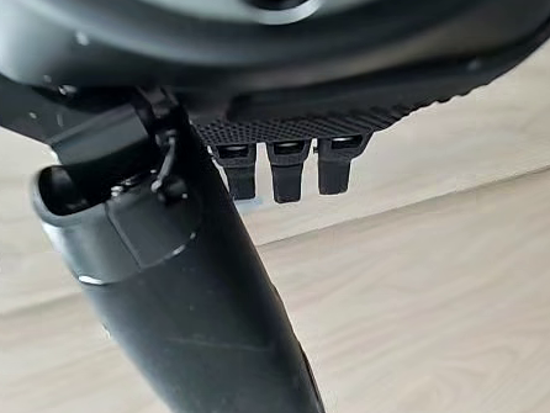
> How far into the scene is pixel <170, 380>, counting from the camera?
approximately 6.4 centimeters
> how far between pixel <49, 90> and pixel <170, 380>
approximately 5.1 centimeters
> Measure the straight-line distance from pixel <482, 388> to pixel <225, 274>.
approximately 49.4 centimeters
> From the camera's viewpoint, is pixel <413, 8> closer in than pixel <482, 388>? Return a boolean.
true
> How much depth separates pixel <225, 274> from pixel <521, 337>?
approximately 41.8 centimeters
> Report the point-to-point distance between pixel <413, 8> and pixel <278, 363>.
approximately 5.9 centimeters
> Estimate the distance from the camera to pixel <278, 363>.
approximately 6.9 centimeters
